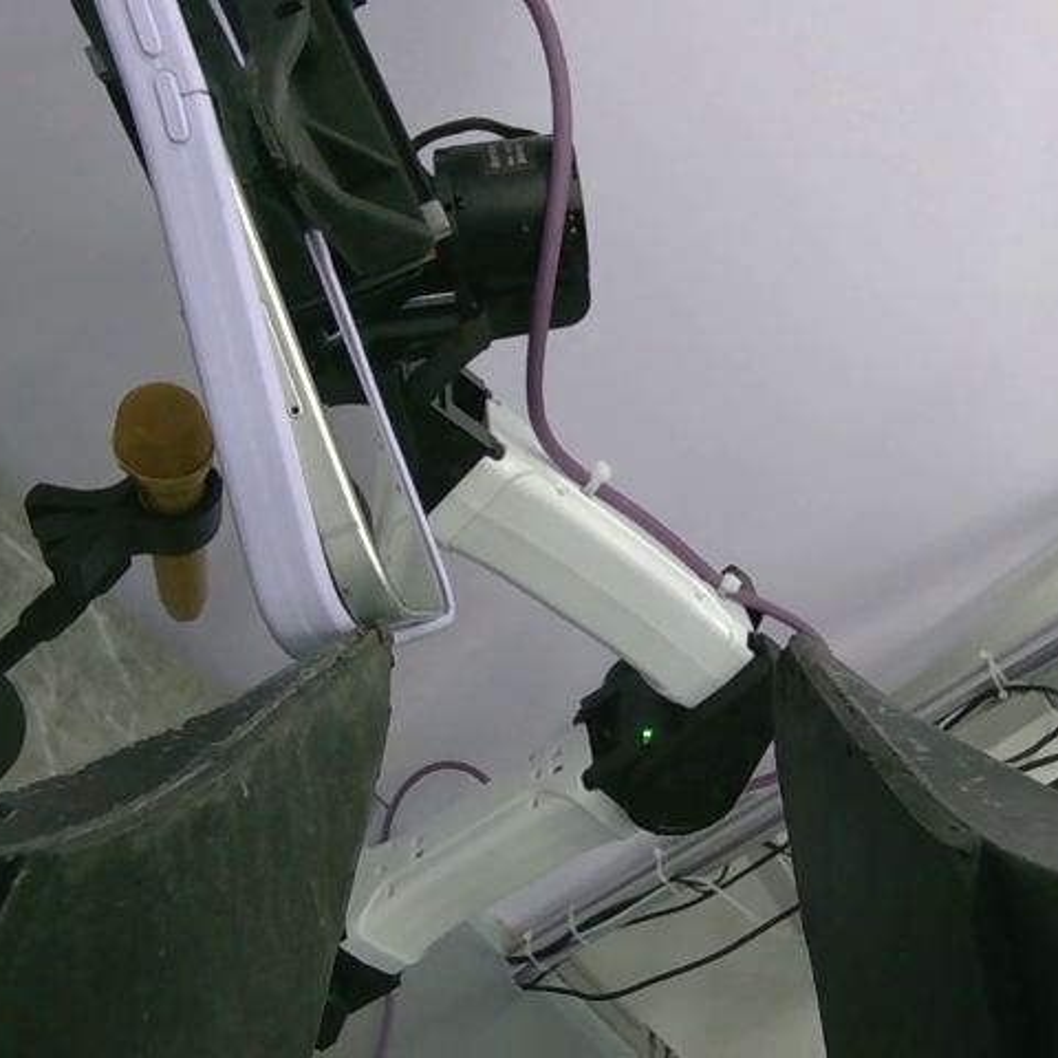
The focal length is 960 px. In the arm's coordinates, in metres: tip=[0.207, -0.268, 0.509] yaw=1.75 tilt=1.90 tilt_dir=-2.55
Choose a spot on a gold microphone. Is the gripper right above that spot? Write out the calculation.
Gold microphone: pixel (159, 435)
Spot straight below the gripper: left of the picture
Error right in the picture ≈ -0.103 m (measured parallel to the ground, though from here the point appears right of the landing spot)
Error up in the picture ≈ 0.317 m
Picture right, in the arm's axes = (cos(yaw), sin(yaw)) = (cos(1.75), sin(1.75)) = (-0.178, 0.984)
Picture up, in the arm's axes = (-sin(yaw), cos(yaw)) = (-0.984, -0.178)
Move = error right × picture right + error up × picture up = -0.103 × (-0.178, 0.984) + 0.317 × (-0.984, -0.178) = (-0.294, -0.158) m
Target = tip + move = (0.207, -0.268) + (-0.294, -0.158) = (-0.087, -0.426) m
Distance to move = √((-0.294)² + (-0.158)²) = 0.334 m
Lined up (within 0.02 m)? 0.334 ≥ 0.02, so no
